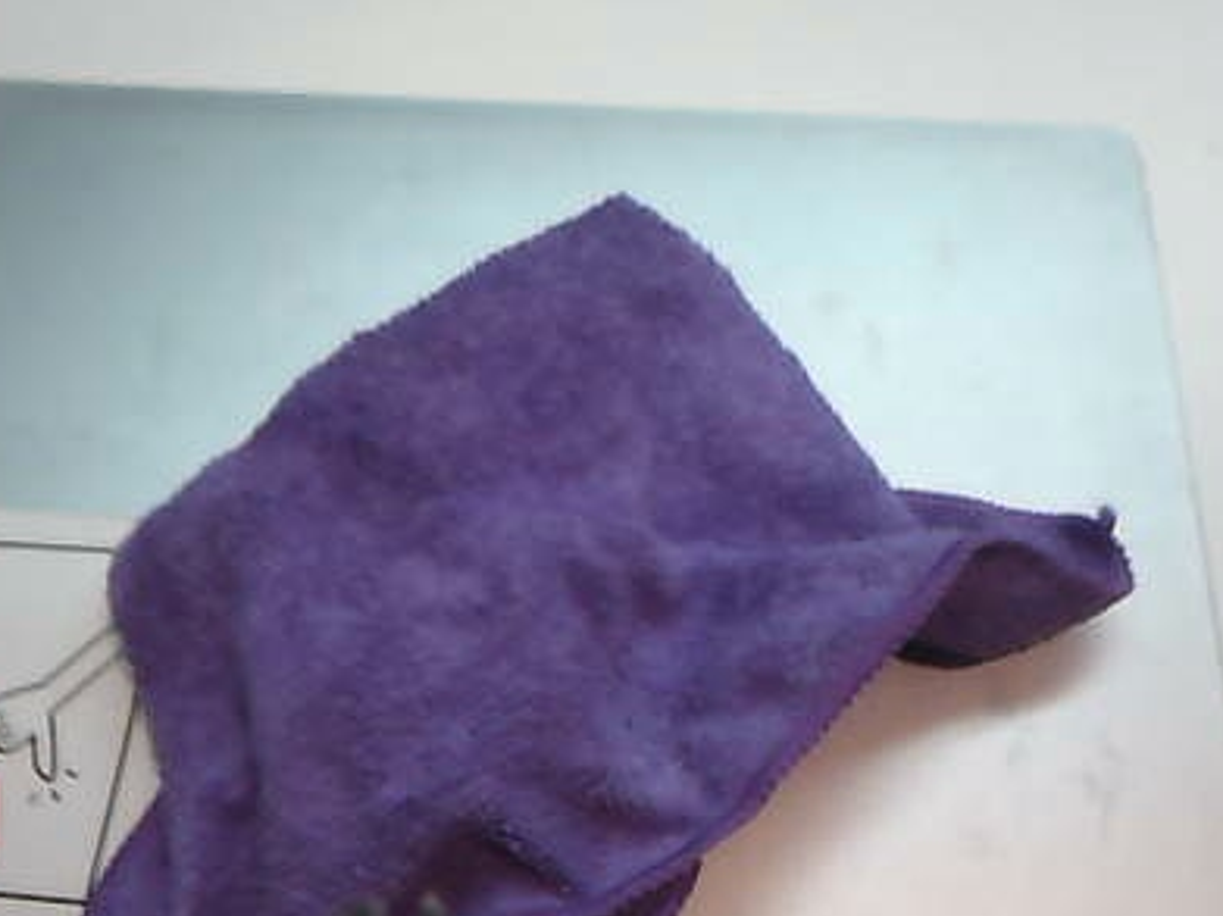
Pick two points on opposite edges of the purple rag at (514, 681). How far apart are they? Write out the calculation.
Real size ≈ 12.5 cm
Edge pixels: (266, 415), (692, 873)
Size in pixels = √((692 − 266)² + (873 − 415)²) = 625 px
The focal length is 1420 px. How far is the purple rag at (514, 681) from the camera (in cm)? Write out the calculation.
Depth = focal length × real size ÷ size in pixels = 1420 × 12.5 ÷ 625 = 28.4 cm
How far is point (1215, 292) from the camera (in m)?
0.38
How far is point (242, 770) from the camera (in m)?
0.27
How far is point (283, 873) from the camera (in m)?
0.25
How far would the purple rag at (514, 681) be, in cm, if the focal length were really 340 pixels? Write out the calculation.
Depth = focal length × real size ÷ size in pixels = 340 × 12.5 ÷ 625 = 6.8 cm
